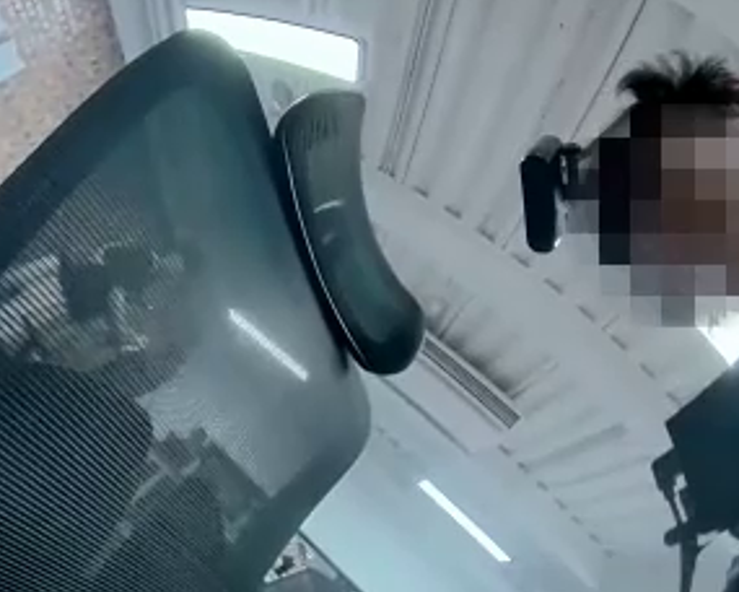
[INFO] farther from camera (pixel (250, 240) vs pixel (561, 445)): Pixel (561, 445).
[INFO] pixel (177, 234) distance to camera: 26.7 cm.
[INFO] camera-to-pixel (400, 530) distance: 377.9 cm.
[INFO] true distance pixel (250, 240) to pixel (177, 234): 8.5 cm.
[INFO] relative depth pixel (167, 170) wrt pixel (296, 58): -160.9 cm.
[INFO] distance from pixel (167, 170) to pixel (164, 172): 0.3 cm.
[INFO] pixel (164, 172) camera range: 25.2 cm.
